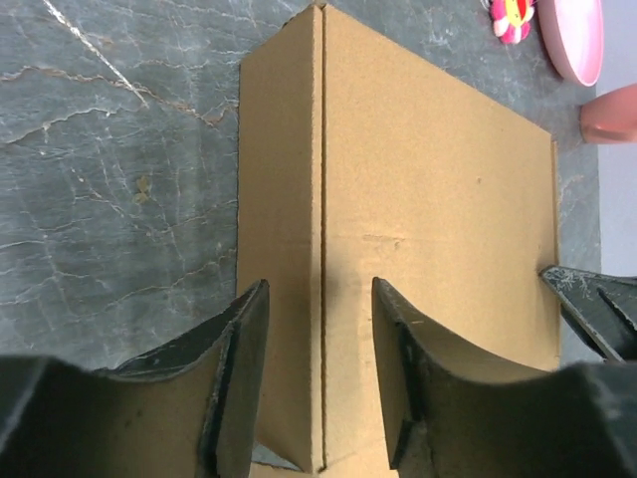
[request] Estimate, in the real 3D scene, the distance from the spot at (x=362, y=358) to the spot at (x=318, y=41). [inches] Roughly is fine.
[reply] 5 inches
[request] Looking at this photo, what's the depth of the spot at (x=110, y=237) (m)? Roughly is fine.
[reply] 0.16 metres
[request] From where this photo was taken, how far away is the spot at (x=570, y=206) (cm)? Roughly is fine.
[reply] 53 centimetres
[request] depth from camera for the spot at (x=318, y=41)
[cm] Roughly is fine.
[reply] 15 centimetres
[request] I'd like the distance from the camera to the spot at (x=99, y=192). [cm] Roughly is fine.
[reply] 15 centimetres
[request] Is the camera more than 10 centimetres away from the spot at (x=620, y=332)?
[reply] yes
